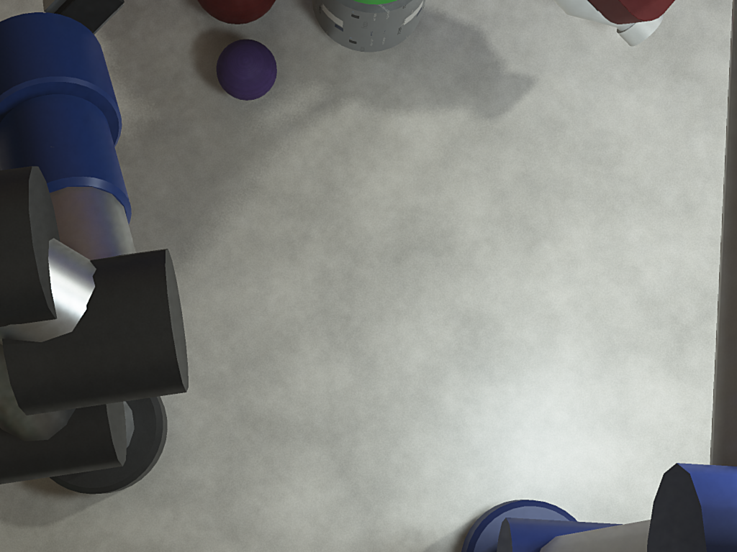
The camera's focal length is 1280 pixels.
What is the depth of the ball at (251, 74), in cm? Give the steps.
Actual span: about 4.2 cm
Opposite edges: (225, 48), (268, 91)
Apparent span = sqrt((268 - 225)^2 + (91 - 48)^2) = 61 px
Depth = focal length * actual span / apparent span = 1280 * 4.2 / 61 = 88.1 cm
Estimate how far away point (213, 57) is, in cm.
92.9
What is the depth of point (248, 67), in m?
0.885
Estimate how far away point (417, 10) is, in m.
0.888
